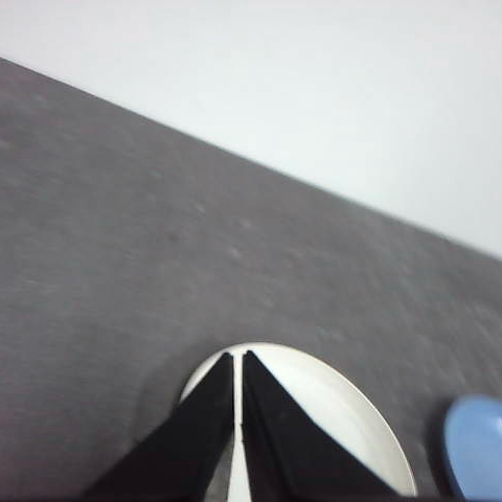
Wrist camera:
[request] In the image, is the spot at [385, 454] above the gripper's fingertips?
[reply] no
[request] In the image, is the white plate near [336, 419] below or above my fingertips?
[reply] below
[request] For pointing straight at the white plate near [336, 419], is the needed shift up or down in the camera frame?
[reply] down
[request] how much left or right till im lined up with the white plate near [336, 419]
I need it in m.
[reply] 0.085m to the right
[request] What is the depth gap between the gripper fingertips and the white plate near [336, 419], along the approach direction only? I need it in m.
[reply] approx. 0.237m
